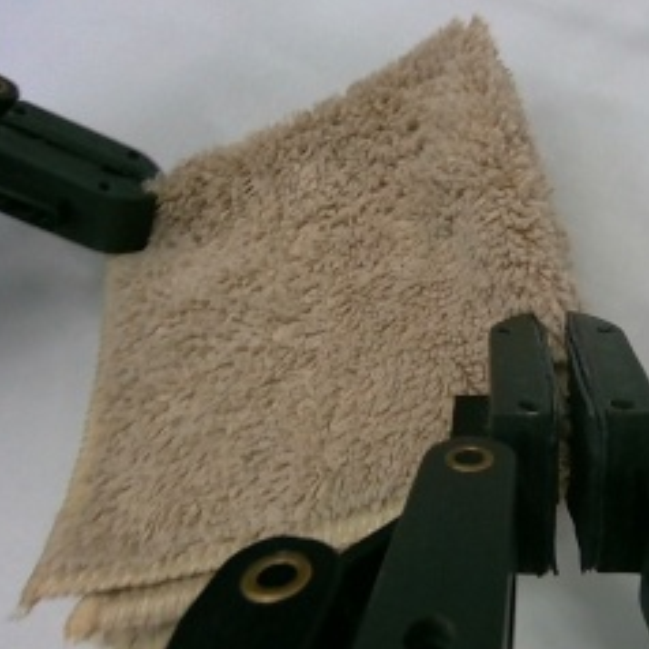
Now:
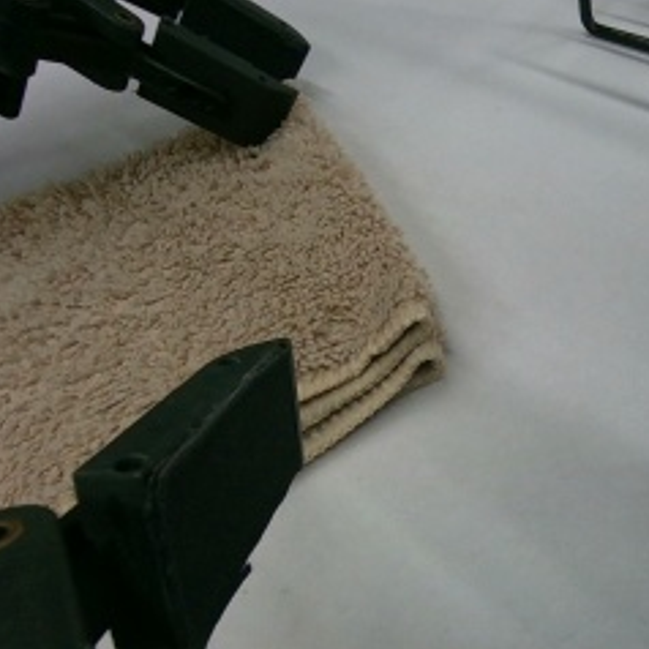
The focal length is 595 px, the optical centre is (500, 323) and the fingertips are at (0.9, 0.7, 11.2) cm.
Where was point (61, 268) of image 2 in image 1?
[234, 269]
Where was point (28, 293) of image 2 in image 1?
[200, 288]
